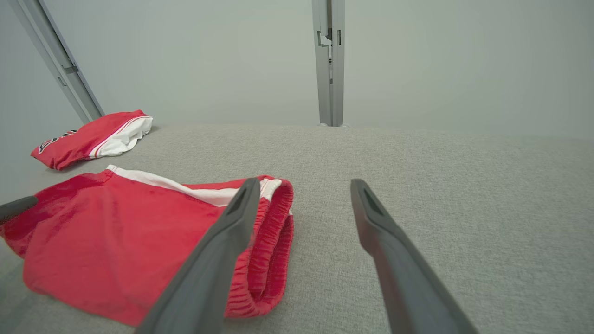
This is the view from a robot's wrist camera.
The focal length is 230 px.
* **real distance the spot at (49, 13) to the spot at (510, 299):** 139 centimetres.
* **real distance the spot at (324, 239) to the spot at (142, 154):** 37 centimetres.
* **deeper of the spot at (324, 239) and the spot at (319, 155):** The spot at (319, 155).
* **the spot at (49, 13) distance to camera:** 77 centimetres.
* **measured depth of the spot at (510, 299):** 16 centimetres.
